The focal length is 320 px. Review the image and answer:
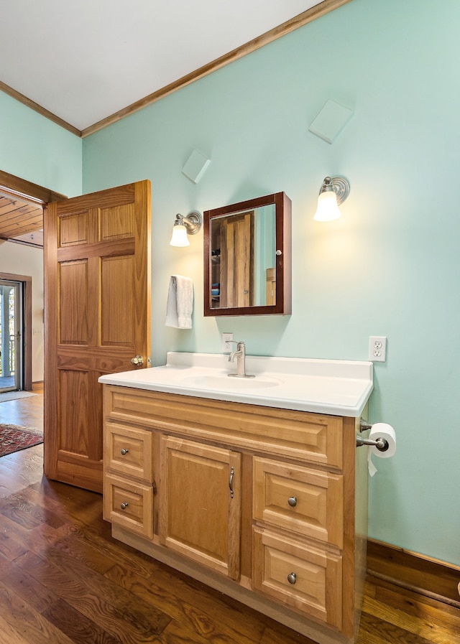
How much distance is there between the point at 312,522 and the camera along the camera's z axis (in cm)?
105

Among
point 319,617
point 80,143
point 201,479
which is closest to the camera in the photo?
point 319,617

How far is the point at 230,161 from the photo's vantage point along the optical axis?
187 centimetres

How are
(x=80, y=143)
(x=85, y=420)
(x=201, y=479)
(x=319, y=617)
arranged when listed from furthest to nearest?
1. (x=80, y=143)
2. (x=85, y=420)
3. (x=201, y=479)
4. (x=319, y=617)

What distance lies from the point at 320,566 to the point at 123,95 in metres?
2.79

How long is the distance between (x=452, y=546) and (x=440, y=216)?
4.56ft

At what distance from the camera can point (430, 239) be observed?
1371 millimetres

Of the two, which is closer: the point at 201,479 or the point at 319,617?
the point at 319,617

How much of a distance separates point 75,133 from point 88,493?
266 centimetres

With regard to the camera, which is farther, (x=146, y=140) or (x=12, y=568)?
(x=146, y=140)

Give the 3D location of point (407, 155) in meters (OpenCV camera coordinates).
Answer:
(0.79, -0.74, 1.41)

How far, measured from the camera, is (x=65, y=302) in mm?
2232

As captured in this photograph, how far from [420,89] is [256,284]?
1.12 meters

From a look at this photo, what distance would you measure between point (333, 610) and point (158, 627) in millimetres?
625

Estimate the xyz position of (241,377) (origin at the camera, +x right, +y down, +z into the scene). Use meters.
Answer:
(0.06, 0.29, 1.66)

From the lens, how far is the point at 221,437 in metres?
1.24

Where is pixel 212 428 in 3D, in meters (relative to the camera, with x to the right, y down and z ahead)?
(-0.07, 0.42, 1.27)

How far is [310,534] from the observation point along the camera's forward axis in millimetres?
1049

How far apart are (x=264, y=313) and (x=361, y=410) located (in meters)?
0.77

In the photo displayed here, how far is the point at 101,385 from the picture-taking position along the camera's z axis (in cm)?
203

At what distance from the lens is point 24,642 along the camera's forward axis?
1086mm

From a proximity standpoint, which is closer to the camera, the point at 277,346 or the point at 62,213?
the point at 277,346

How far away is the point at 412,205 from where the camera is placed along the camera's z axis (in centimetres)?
141
